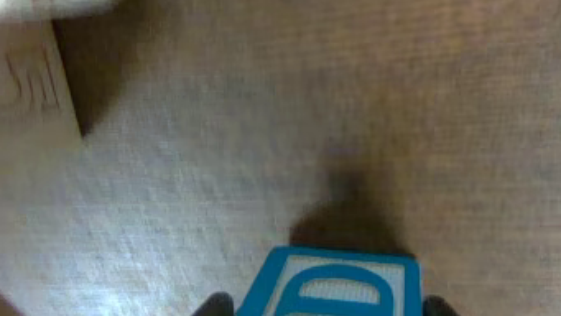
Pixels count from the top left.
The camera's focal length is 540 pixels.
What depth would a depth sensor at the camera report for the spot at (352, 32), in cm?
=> About 9.4 cm.
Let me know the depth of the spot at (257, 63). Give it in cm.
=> About 10.2 cm.
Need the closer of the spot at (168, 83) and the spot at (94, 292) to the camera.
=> The spot at (168, 83).
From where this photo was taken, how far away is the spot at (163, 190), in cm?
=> About 11.8 cm.
